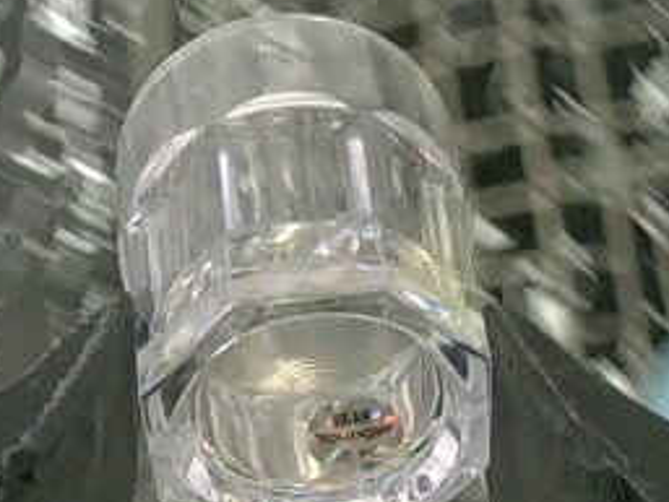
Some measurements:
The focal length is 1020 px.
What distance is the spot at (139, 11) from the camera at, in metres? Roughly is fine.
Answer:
Around 0.54 metres.
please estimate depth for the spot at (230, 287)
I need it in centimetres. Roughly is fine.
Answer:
I'd estimate 13 centimetres.
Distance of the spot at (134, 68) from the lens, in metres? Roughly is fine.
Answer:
I'd say 0.53 metres.
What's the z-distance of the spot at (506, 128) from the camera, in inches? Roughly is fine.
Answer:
Depth: 19 inches.
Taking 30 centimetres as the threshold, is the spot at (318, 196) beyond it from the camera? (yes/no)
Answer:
no
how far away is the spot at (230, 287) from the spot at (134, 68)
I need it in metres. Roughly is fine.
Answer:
Roughly 0.42 metres.
